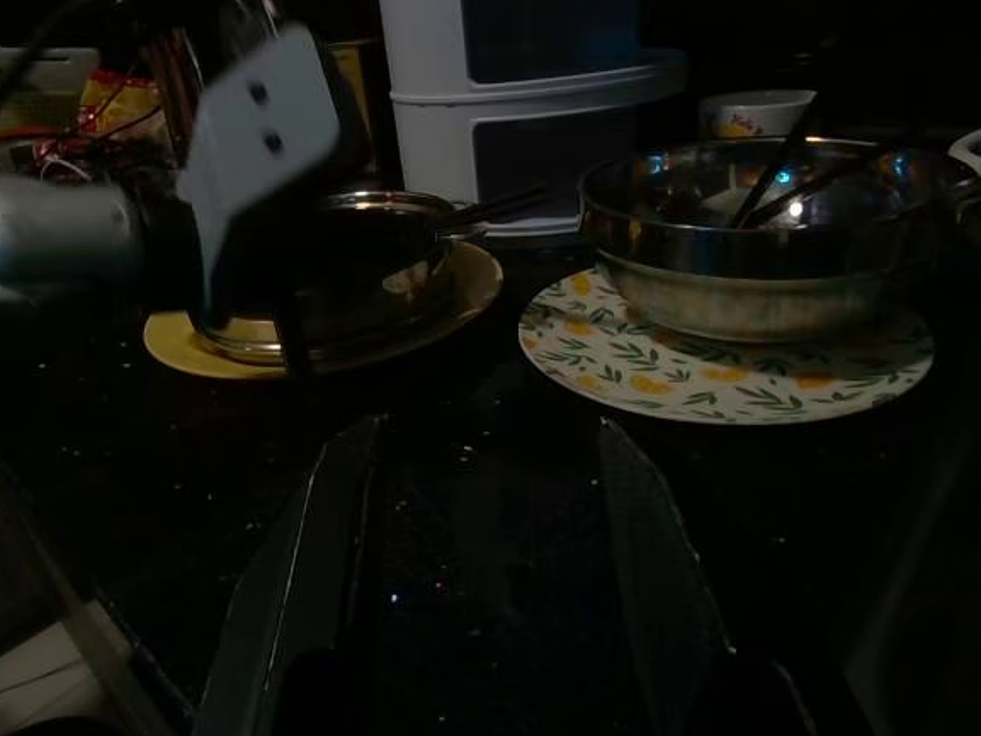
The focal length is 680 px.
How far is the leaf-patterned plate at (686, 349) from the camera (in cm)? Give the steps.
Actual span ≈ 17.8 cm
Endpoints: (519, 324), (915, 385)
Span in pixels = √((915 - 519)² + (385 - 324)²) = 401 px
Depth = focal length · actual span / span in pixels = 680 · 17.8 / 401 = 30.2 cm
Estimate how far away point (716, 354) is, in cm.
31.7
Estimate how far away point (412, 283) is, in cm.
36.3
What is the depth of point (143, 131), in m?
0.957
